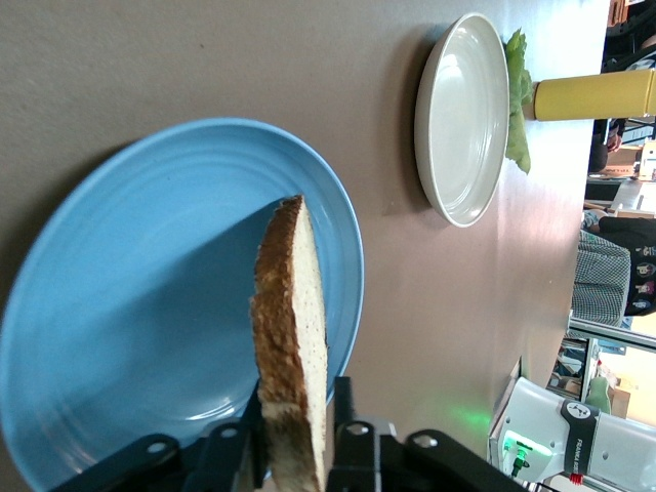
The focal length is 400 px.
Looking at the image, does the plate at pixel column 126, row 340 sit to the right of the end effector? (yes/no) no
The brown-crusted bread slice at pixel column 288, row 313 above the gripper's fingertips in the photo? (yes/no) yes
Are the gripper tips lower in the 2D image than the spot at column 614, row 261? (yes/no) yes
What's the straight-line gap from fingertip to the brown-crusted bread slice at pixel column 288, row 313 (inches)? 2.5 in
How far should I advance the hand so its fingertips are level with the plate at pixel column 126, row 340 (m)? 0.012 m
